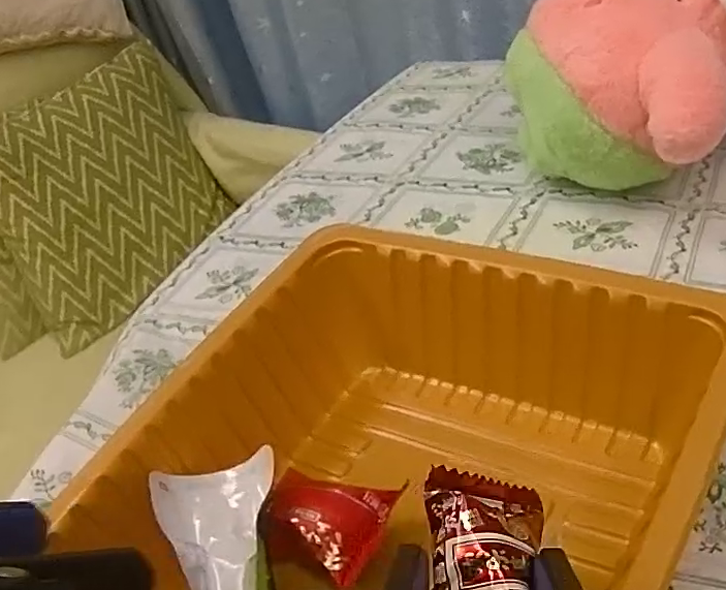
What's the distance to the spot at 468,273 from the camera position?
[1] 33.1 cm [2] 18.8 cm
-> 1
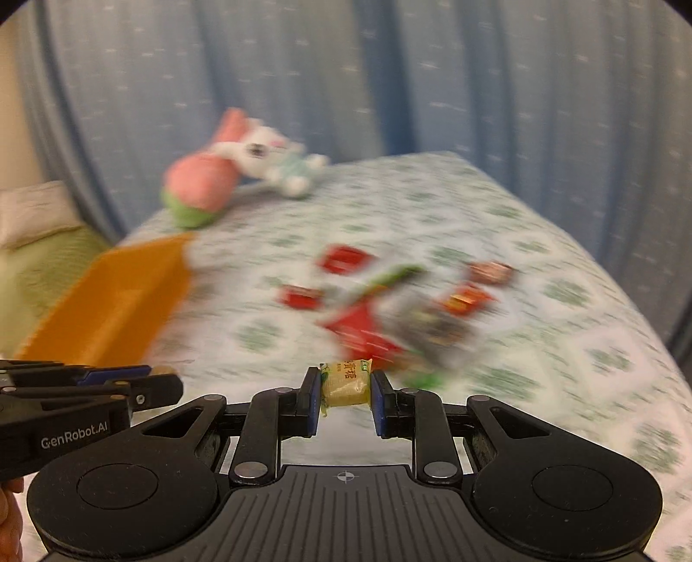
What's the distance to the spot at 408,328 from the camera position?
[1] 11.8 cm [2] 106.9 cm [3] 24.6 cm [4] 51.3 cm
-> 3
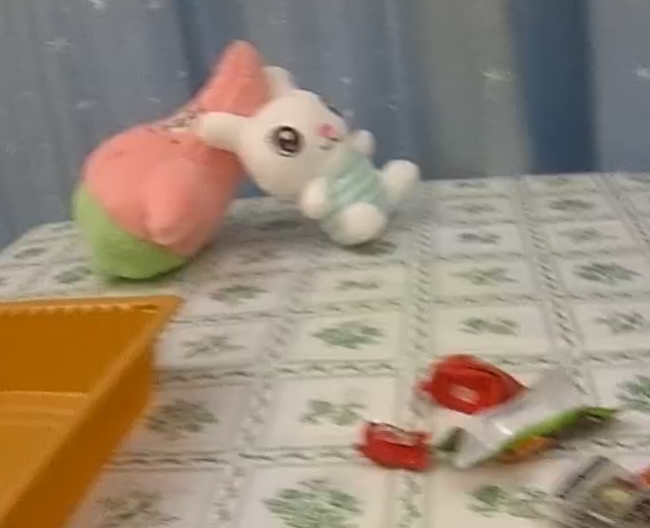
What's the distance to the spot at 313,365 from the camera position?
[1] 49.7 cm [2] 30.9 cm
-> 1
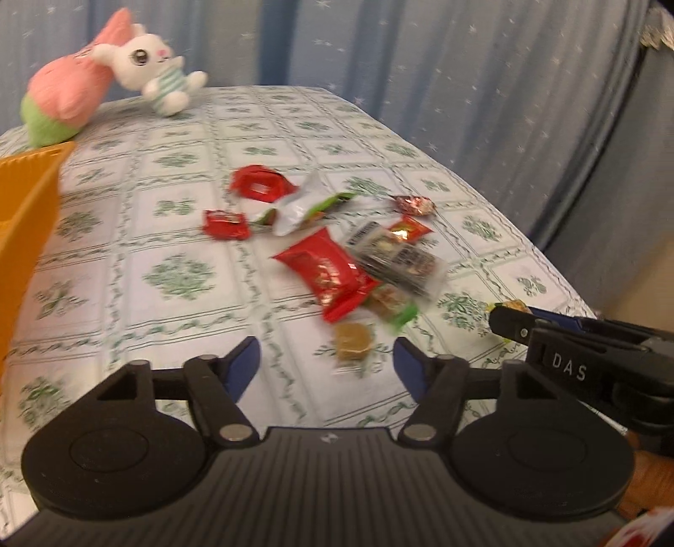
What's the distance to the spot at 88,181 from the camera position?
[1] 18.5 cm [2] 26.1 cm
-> 2
